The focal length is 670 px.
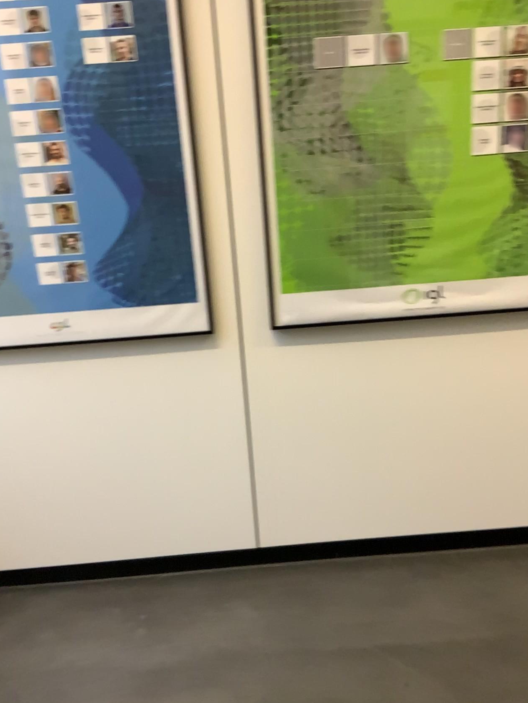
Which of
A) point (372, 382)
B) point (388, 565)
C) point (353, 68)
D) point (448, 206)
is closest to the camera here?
point (353, 68)

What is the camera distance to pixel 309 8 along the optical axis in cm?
171

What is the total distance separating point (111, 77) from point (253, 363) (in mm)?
899

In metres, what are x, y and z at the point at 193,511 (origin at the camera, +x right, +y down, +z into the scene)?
(-0.23, 0.52, 2.23)

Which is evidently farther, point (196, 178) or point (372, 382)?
point (372, 382)

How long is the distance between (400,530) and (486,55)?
1.49m

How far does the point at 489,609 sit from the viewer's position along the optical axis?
2031 mm

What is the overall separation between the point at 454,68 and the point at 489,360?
0.87 meters

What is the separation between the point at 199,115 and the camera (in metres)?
1.80

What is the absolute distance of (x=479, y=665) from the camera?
1832mm

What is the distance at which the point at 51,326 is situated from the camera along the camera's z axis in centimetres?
199

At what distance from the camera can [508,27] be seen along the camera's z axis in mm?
1727

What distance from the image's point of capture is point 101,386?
6.80ft

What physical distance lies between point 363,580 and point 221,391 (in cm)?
77

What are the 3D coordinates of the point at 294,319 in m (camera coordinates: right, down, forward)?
(0.09, -0.09, 2.00)

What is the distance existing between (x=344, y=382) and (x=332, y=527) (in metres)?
0.52

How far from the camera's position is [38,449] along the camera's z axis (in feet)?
7.02

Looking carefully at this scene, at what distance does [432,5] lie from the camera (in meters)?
1.71

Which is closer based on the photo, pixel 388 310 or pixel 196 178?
pixel 196 178

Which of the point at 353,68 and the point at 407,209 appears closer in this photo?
the point at 353,68

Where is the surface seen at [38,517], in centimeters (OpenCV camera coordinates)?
(-73, 54, 222)

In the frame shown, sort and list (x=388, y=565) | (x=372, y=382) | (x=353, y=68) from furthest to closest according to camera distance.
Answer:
(x=388, y=565), (x=372, y=382), (x=353, y=68)

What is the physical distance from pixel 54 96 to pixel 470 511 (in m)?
1.80
